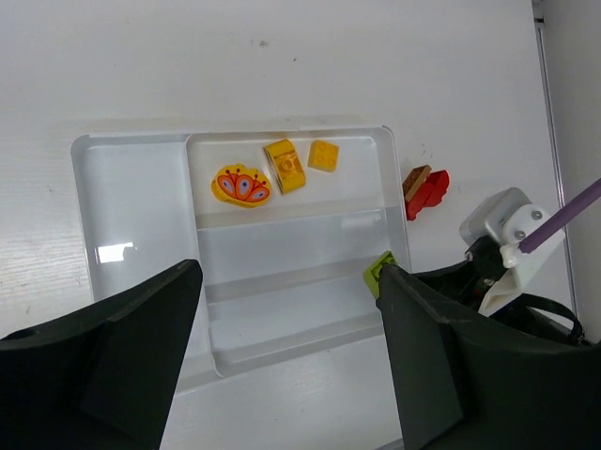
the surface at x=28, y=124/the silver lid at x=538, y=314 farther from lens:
Not in the image
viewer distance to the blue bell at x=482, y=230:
Not in frame
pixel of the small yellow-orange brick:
x=323, y=156
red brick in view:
YES
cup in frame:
NO
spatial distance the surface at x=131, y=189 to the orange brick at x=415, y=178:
14.3 in
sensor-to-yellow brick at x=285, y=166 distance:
17.3 in
